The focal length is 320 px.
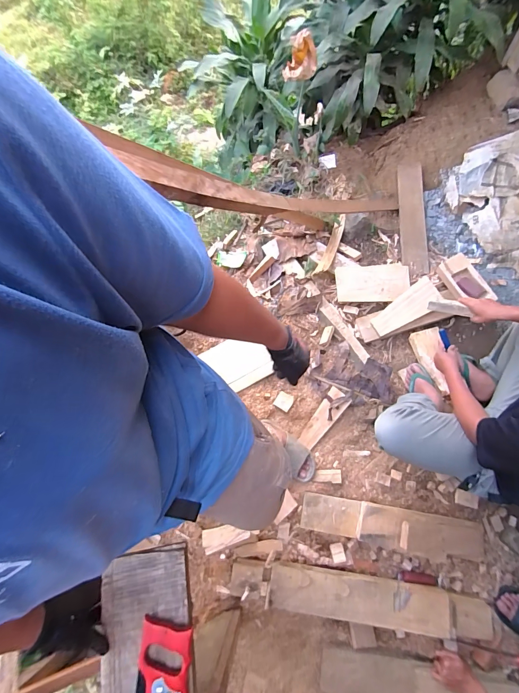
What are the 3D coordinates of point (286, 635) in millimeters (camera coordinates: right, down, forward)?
(98, 980, 1122)

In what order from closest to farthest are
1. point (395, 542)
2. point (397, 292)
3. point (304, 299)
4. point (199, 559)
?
point (395, 542) < point (199, 559) < point (397, 292) < point (304, 299)

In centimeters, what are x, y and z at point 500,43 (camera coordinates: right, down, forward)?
(128.2, -160.7, 157.5)

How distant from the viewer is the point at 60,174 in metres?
0.162

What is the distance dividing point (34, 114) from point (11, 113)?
13mm

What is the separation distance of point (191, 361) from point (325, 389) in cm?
99.8

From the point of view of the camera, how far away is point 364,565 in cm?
113.3

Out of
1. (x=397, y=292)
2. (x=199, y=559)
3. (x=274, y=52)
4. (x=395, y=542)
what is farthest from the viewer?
(x=274, y=52)

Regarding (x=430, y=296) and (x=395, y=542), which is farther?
(x=430, y=296)

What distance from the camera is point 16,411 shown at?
166mm

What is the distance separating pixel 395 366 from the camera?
138.1 centimetres

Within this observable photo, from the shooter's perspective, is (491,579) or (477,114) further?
(477,114)

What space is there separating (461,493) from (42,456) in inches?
55.30

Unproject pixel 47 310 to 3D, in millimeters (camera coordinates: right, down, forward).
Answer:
(-99, -17, 160)

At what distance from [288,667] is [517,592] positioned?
2.693 feet

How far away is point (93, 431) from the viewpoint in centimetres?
20.5

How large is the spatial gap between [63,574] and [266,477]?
373mm

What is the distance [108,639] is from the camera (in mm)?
607

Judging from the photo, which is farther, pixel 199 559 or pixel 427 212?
pixel 427 212

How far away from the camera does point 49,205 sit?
15.9 cm

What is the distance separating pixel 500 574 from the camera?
1093 millimetres

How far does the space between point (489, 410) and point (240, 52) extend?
8.539 ft

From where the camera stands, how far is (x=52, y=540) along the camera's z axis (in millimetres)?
229
